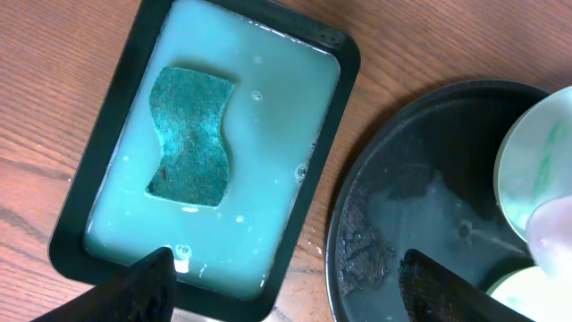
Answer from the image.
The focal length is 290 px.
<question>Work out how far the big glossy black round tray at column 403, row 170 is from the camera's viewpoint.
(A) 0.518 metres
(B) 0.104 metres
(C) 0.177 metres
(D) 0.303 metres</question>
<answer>D</answer>
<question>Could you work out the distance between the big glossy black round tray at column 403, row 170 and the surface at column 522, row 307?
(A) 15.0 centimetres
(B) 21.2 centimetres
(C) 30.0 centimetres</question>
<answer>B</answer>
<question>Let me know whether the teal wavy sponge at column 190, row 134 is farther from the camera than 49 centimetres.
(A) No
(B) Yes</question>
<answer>A</answer>
